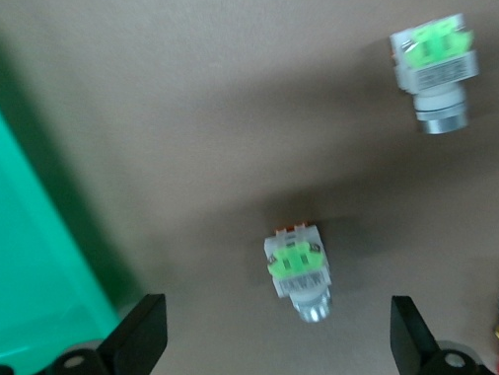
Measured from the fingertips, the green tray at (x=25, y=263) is 20.8 cm away.
